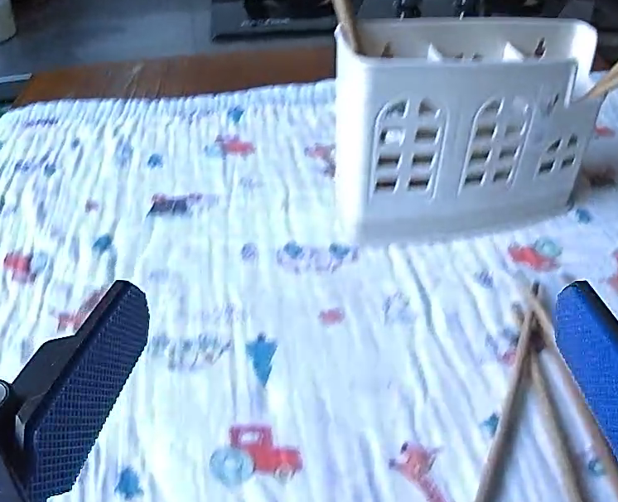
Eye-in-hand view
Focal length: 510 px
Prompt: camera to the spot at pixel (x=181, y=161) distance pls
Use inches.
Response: Around 17.0in.

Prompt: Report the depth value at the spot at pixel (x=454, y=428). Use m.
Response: Around 0.261m.

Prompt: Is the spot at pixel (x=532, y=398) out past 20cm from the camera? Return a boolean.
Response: True

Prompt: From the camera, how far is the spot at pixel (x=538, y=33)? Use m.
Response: Around 0.321m.

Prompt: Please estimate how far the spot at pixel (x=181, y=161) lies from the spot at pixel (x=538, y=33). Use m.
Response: Around 0.312m.

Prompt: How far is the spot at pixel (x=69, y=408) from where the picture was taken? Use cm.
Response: Around 8.2cm.

